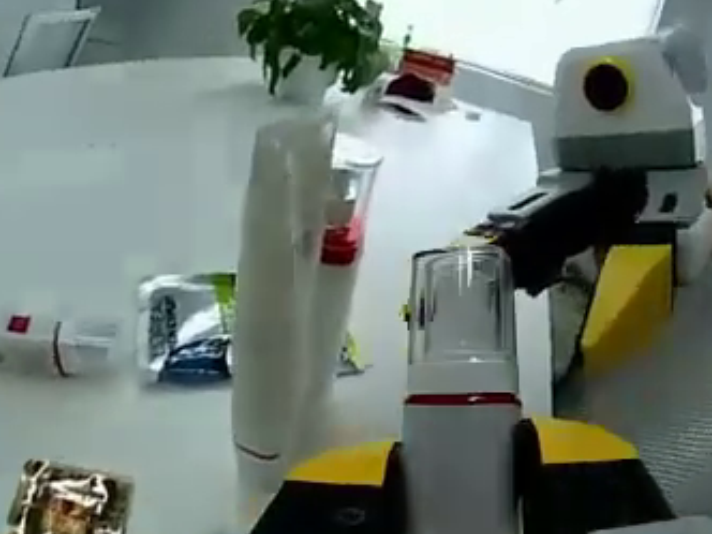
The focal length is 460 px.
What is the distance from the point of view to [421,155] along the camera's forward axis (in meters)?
0.87

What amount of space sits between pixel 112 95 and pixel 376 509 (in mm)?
961

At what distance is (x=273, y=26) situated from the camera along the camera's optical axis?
0.92 metres

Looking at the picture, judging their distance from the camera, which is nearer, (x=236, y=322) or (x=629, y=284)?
(x=629, y=284)

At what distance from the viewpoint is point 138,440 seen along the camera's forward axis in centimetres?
22.2

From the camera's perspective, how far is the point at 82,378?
24.4 cm

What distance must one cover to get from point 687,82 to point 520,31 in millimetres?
2328

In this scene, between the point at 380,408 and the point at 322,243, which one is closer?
the point at 322,243

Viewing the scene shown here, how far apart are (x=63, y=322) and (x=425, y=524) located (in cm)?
25.1

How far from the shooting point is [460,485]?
0.305 feet

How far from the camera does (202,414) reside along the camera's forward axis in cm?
25.2

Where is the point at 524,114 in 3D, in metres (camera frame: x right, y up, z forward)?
(0.887, 0.813, 2.203)

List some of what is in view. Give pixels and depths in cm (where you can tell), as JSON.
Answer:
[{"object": "red-collared pump bottle", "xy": [342, 232], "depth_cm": 20.2}, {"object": "tall white tube", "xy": [279, 288], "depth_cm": 15.2}, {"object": "gold sachet", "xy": [69, 517]}, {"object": "green-and-blue sachet", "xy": [187, 322], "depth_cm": 31.2}, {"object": "potted plant", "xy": [312, 37], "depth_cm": 90.2}, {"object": "small white bottle", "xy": [35, 339]}]

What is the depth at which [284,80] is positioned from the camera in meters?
0.99

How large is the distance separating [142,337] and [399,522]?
0.25 metres

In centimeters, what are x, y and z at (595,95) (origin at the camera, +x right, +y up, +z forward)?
(11.1, 8.1, 18.1)

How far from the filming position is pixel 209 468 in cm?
22.1

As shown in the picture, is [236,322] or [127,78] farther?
[127,78]
